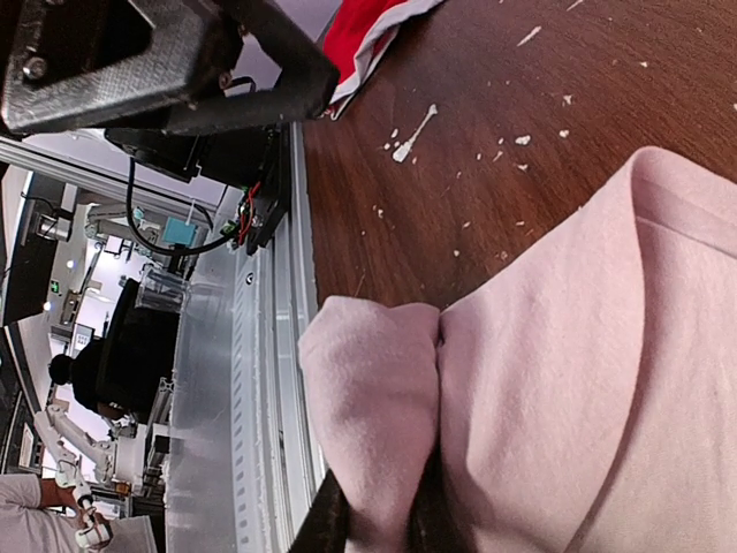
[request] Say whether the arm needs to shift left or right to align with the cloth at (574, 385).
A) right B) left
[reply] A) right
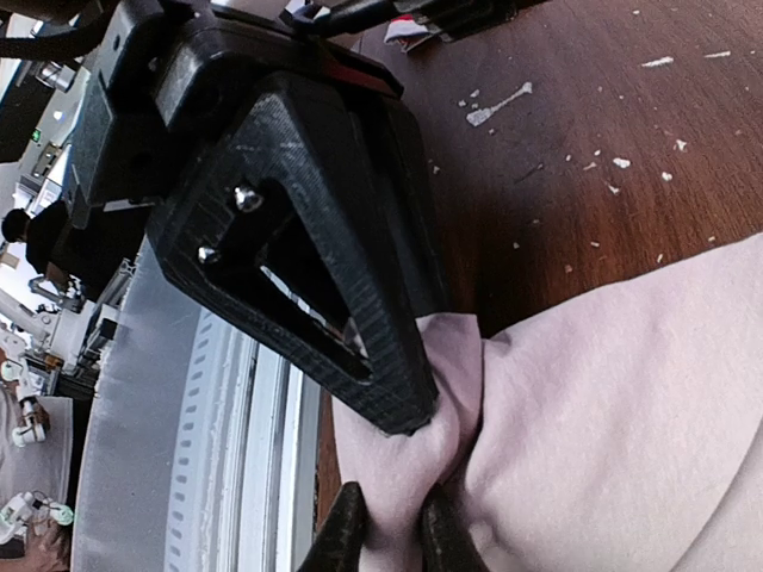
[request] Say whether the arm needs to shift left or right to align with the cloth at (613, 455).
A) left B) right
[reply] B) right
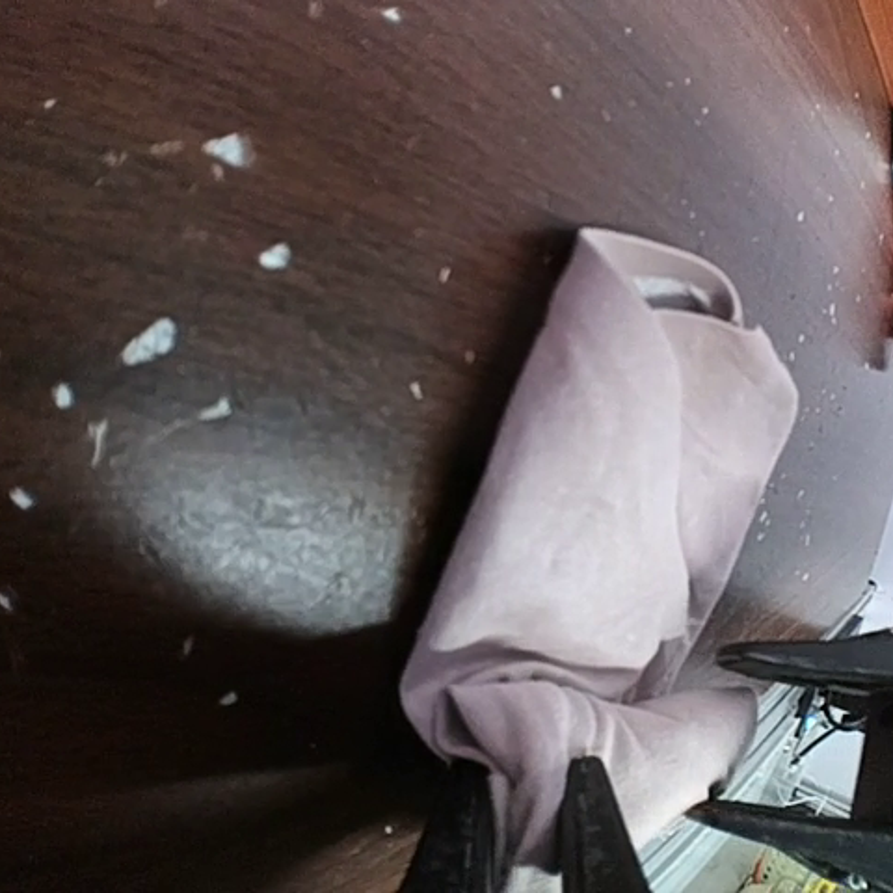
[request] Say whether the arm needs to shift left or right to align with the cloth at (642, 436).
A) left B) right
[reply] B) right
